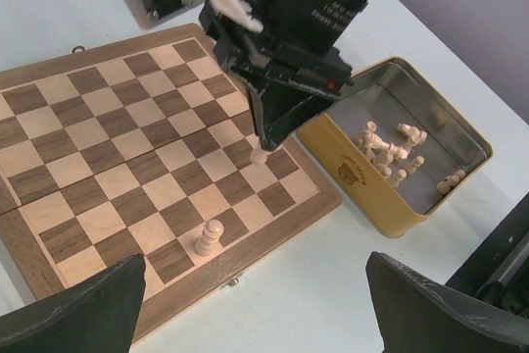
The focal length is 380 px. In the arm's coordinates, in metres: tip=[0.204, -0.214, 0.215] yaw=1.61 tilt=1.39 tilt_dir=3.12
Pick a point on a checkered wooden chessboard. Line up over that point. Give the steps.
Checkered wooden chessboard: pixel (107, 150)
Where the gripper would land: (190, 340)
Error right in the picture ≈ -0.093 m
Error up in the picture ≈ 0.162 m
Picture right, in the arm's axes = (cos(yaw), sin(yaw)) = (cos(1.61), sin(1.61)) = (-0.039, 0.999)
Picture up, in the arm's axes = (-sin(yaw), cos(yaw)) = (-0.999, -0.039)
Move = error right * picture right + error up * picture up = -0.093 * (-0.039, 0.999) + 0.162 * (-0.999, -0.039) = (-0.158, -0.099) m
Goal = tip + move = (0.204, -0.214) + (-0.158, -0.099) = (0.046, -0.313) m
Distance to move = sqrt((-0.158)^2 + (-0.099)^2) = 0.186 m
Lined up before moving (within 0.02 m)? 0.186 >= 0.02, so no
